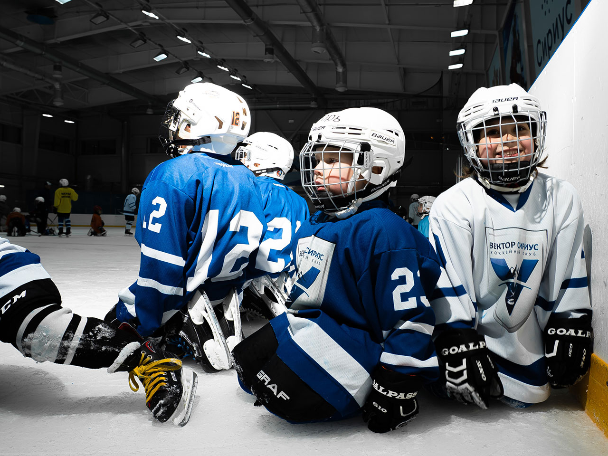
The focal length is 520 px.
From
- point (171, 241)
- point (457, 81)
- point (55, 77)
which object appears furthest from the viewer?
point (55, 77)

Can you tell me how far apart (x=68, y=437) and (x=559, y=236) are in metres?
1.60

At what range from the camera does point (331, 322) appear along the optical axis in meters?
1.51

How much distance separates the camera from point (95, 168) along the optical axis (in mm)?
23240

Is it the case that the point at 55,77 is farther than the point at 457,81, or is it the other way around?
the point at 55,77

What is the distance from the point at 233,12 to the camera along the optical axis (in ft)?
40.4

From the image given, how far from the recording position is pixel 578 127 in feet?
6.14

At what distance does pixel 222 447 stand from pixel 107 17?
1273 cm

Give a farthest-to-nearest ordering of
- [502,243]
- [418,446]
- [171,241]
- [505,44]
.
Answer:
[505,44]
[171,241]
[502,243]
[418,446]

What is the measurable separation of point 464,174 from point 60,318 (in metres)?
1.45

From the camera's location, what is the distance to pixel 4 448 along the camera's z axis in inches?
54.9

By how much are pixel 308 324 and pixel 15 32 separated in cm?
1457

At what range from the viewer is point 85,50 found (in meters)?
15.6

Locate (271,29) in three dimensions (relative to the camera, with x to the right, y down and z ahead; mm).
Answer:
(-882, -5393, 14076)

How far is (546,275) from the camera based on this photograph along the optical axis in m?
1.69

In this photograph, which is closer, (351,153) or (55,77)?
(351,153)

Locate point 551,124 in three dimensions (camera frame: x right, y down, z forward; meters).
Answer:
(1.09, -0.45, 2.26)

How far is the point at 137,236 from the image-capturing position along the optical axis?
2144mm

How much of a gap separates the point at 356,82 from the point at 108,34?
7506mm

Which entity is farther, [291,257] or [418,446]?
[291,257]

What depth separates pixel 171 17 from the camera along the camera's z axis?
12.5 meters

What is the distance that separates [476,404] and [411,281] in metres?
0.57

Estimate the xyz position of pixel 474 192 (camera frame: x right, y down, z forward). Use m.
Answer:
(0.58, -0.12, 1.75)
